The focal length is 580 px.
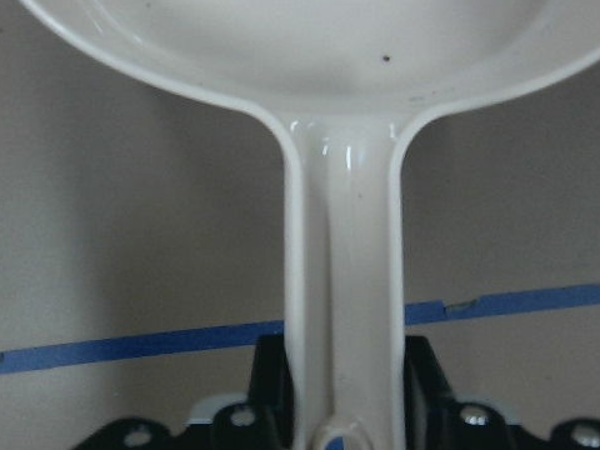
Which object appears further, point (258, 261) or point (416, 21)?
point (258, 261)

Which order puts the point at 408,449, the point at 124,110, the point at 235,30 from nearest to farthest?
1. the point at 408,449
2. the point at 235,30
3. the point at 124,110

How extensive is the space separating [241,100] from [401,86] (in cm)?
7.4

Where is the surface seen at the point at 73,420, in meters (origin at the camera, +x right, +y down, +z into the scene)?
(-0.097, 0.083, 0.247)

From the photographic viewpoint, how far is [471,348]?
253 mm

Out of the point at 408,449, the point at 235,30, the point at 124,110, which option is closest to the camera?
the point at 408,449

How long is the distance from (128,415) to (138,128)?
4.82 inches

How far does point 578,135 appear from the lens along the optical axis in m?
0.247

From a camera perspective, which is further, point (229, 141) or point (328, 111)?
point (229, 141)

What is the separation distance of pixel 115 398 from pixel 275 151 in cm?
12.5

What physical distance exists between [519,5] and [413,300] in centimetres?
12.3

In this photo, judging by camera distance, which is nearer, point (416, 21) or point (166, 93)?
point (416, 21)

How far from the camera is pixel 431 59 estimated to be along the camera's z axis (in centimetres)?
20.7

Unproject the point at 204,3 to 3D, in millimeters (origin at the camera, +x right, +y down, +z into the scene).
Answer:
(-34, -80, 207)

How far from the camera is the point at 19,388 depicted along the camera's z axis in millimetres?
245

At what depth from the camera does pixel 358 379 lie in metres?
0.147

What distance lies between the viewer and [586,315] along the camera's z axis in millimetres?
254

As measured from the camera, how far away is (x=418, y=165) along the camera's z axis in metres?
0.245

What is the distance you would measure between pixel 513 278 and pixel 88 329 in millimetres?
183

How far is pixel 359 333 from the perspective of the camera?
0.148m

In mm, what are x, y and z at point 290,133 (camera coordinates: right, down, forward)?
(-2, -24, 151)

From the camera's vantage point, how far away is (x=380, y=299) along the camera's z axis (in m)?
0.147

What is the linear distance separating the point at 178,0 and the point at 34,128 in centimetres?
8.2
